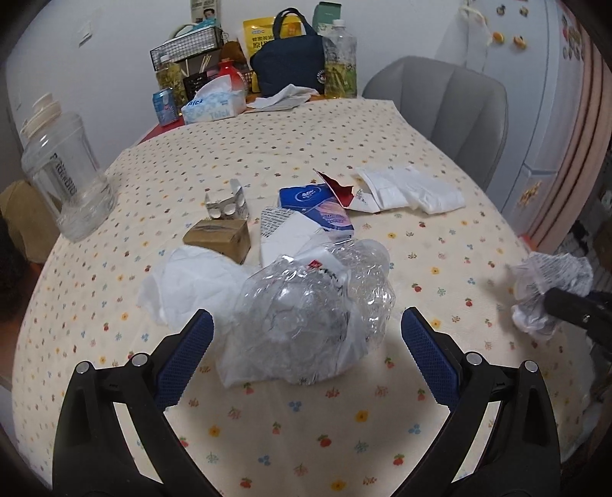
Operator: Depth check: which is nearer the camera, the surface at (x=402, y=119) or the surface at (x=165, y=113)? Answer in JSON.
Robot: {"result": "surface at (x=402, y=119)"}
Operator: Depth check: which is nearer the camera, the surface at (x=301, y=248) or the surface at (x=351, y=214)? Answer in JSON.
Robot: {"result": "surface at (x=301, y=248)"}
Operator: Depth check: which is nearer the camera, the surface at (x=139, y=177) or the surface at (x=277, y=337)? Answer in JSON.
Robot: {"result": "surface at (x=277, y=337)"}
